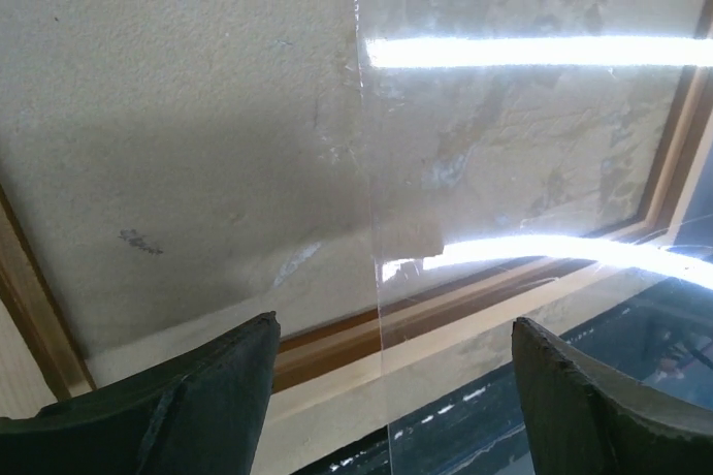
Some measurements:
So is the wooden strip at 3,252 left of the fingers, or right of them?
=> Left.
